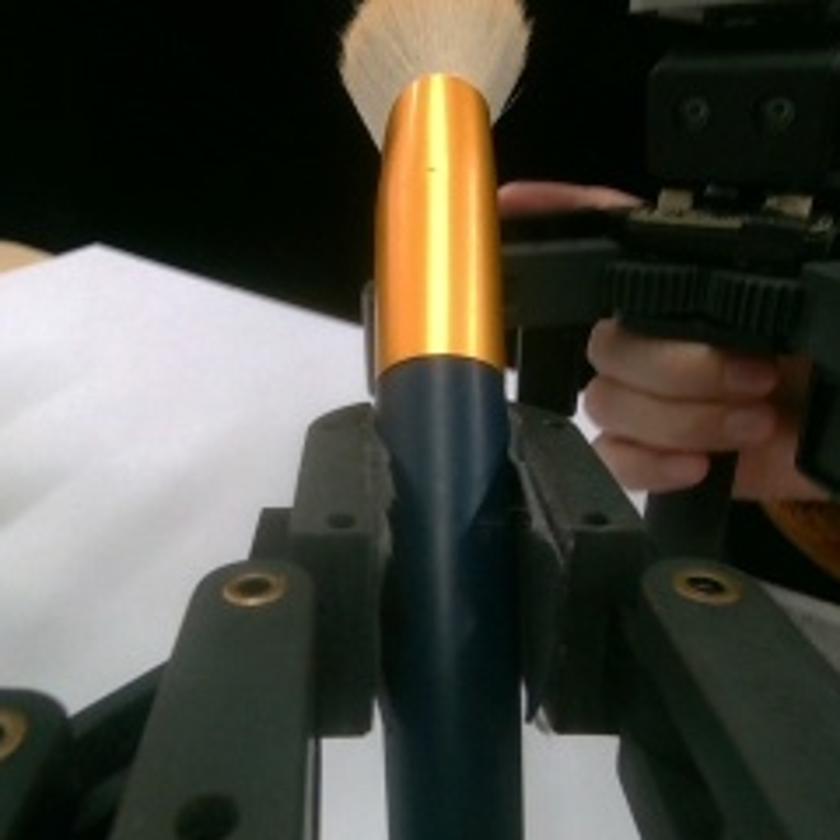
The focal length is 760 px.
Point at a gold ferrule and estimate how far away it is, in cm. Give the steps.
Position in the image: (439, 285)
Endpoints: (376, 224), (495, 224)
Size in pixels = 495 - 376 = 119 px
Physical size ≈ 1.5 cm
Depth = focal length · physical size / size in pixels = 760 · 1.5 / 119 = 9.6 cm
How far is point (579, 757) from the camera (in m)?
0.257
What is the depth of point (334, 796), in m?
0.226
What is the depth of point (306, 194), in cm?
103.5
